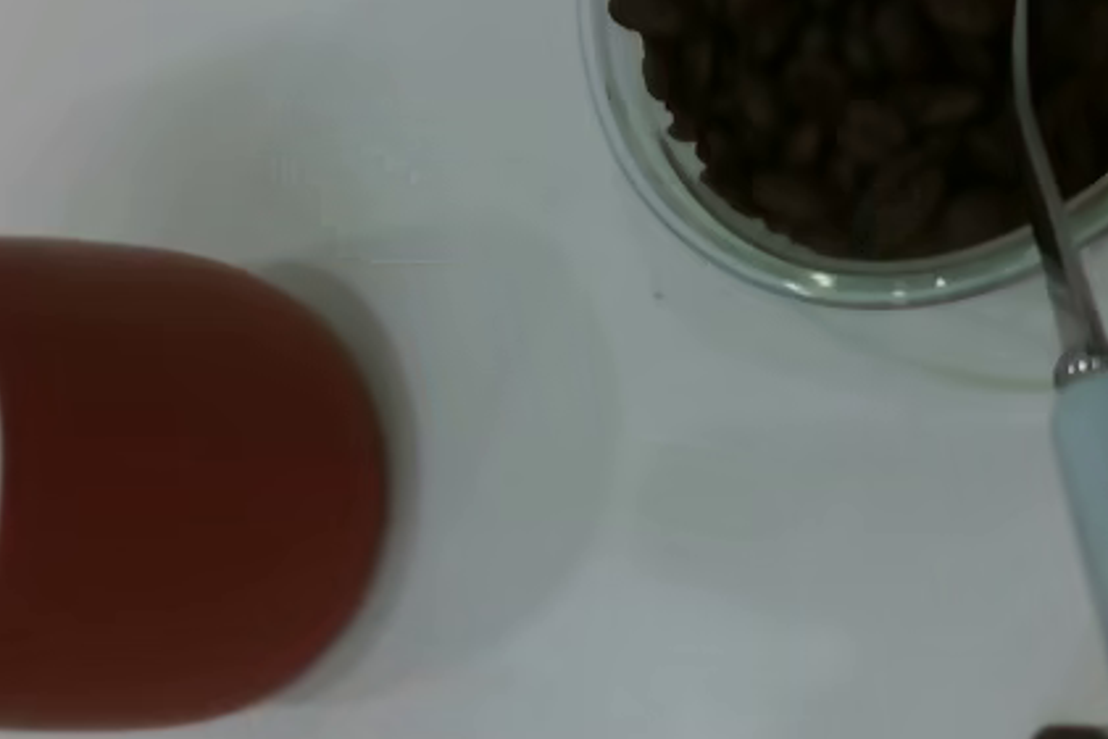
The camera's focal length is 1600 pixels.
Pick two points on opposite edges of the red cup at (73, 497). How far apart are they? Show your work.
True span ~ 8.6 cm
Endpoints: (66, 726), (81, 242)
Span in pixels = sqrt((81 - 66)**2 + (726 - 242)**2) = 484 px
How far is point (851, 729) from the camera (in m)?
0.25
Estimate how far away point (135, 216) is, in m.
0.37
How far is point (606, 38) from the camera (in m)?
0.20
